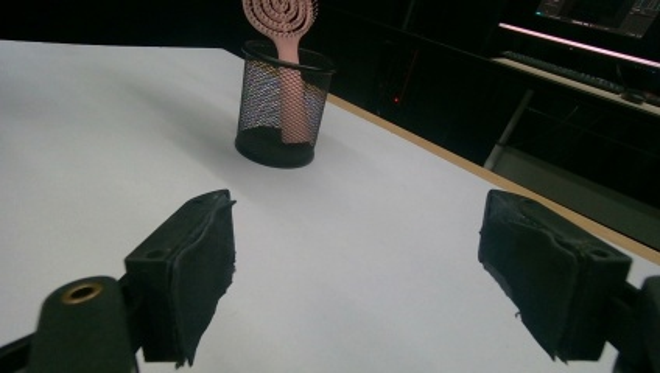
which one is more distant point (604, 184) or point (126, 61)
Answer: point (604, 184)
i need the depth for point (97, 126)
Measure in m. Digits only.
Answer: 0.310
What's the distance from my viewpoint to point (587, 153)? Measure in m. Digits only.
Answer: 1.635
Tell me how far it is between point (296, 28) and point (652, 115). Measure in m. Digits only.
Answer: 0.992
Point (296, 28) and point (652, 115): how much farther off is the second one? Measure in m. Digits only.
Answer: 0.515
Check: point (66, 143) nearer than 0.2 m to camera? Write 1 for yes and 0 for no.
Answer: 0
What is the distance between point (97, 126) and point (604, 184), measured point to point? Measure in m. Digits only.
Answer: 2.060
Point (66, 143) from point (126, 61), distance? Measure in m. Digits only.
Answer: 0.255
